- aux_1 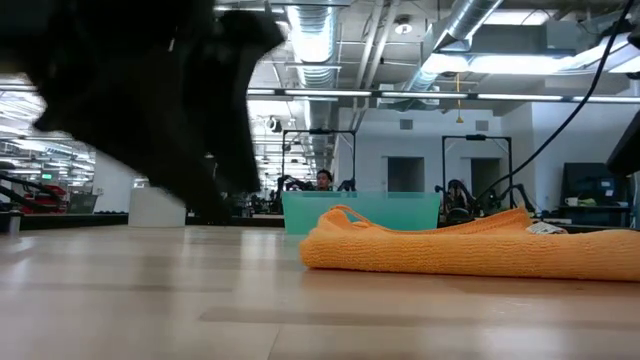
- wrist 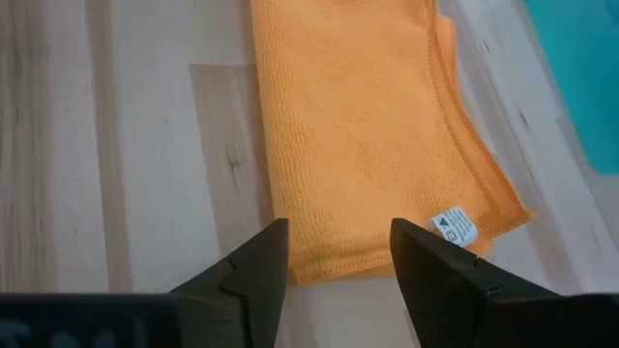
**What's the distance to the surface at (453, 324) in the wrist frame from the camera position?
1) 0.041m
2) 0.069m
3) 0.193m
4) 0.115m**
2) 0.069m

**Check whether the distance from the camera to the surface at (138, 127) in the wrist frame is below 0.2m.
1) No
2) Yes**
2) Yes

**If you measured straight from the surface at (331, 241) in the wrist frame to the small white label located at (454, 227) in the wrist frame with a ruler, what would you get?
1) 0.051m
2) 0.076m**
2) 0.076m

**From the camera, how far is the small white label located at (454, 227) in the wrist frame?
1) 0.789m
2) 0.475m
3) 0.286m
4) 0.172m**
4) 0.172m

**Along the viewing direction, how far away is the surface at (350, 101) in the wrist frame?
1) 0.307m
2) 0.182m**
2) 0.182m

